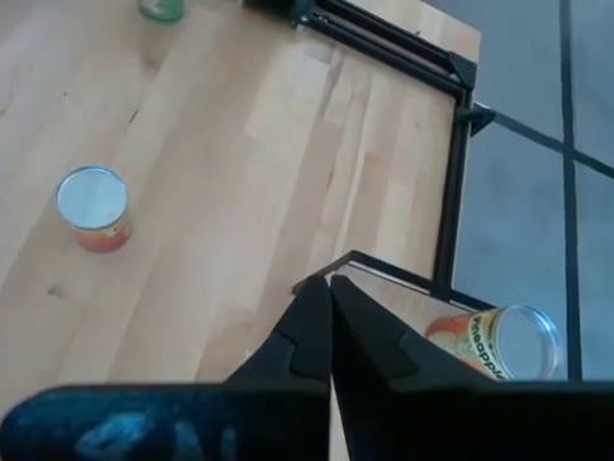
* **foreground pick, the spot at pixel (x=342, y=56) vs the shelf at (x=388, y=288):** The shelf at (x=388, y=288)
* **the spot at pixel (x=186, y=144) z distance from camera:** 0.562 m
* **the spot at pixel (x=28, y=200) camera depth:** 0.469 m
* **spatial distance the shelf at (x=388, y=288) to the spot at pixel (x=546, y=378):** 0.153 m
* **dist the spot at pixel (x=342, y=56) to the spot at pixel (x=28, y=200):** 0.526 m
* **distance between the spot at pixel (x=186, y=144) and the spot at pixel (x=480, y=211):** 1.561 m
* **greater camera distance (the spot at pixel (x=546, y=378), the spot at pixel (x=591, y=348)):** The spot at pixel (x=591, y=348)
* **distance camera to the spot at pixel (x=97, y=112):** 0.531 m
